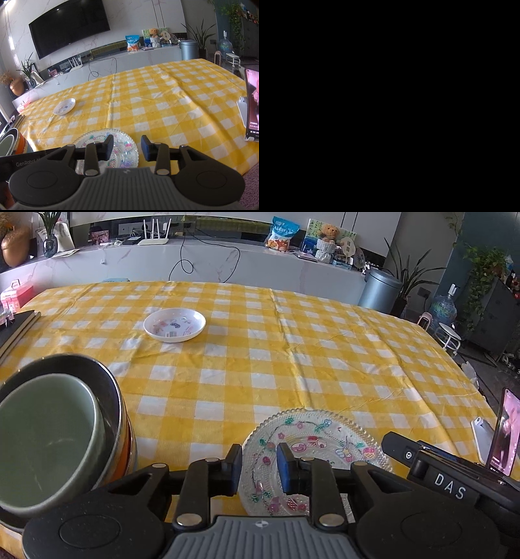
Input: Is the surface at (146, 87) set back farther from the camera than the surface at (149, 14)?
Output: no
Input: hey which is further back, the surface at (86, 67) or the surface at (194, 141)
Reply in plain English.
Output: The surface at (86, 67) is further.
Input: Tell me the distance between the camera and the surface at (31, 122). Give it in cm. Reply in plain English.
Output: I'd say 39.2 cm.
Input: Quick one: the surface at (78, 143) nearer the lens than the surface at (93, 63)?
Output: yes
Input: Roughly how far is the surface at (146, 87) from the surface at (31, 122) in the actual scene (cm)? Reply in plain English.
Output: Looks like 48.4 cm.
